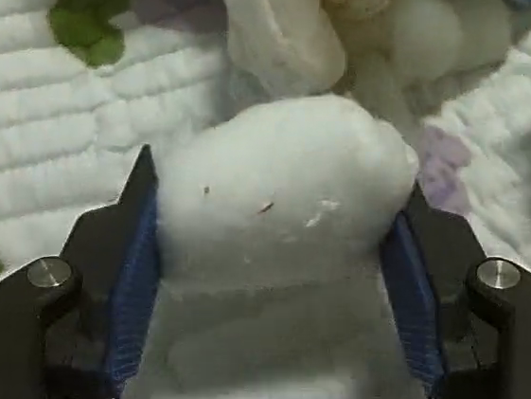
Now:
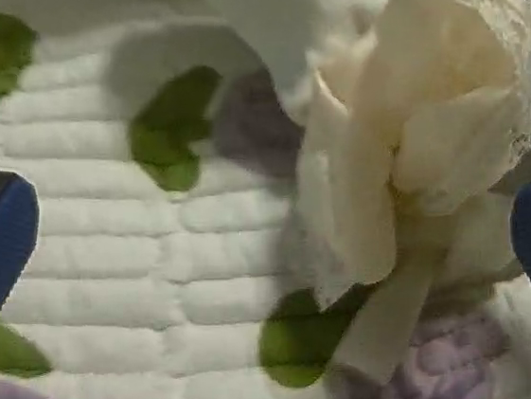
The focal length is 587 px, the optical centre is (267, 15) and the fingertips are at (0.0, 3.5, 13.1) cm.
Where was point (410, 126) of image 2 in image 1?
out of view
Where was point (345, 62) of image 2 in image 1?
out of view
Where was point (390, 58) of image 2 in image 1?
out of view
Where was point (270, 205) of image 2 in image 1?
[200, 59]
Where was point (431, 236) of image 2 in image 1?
[372, 37]
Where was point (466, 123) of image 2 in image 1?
out of view
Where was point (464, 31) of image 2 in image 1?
out of view
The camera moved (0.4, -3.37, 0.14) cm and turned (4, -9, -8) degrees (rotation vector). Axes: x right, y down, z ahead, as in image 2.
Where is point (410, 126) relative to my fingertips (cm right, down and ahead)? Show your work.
Match in image 1: out of view, so can't triangulate
Depth by eye ≈ 12.7 cm
Right of the camera = (x − centre x) × depth ÷ focal length = (410 − 267) × 12.7 ÷ 587 = 3.1 cm
Down from the camera = (y − centre y) × depth ÷ focal length = (126 − 15) × 12.7 ÷ 587 = 2.4 cm
Offset = (right, down, depth) − fingertips = (3.1, 2.4, 12.7) − (0.0, 3.5, 13.1) = (3.1, -1.1, -0.4) cm
Would closing now pinch that exact spot? maybe
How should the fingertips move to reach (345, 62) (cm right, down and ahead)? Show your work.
Match in image 1: out of view, so can't triangulate
Depth by eye ≈ 14.9 cm
Right of the camera = (x − centre x) × depth ÷ focal length = (345 − 267) × 14.9 ÷ 587 = 2.0 cm
Down from the camera = (y − centre y) × depth ÷ focal length = (62 − 15) × 14.9 ÷ 587 = 1.2 cm
Offset = (right, down, depth) − fingertips = (2.0, 1.2, 14.9) − (0.0, 3.5, 13.1) = (2.0, -2.3, 1.8) cm
Would closing now pinch that exact spot? no
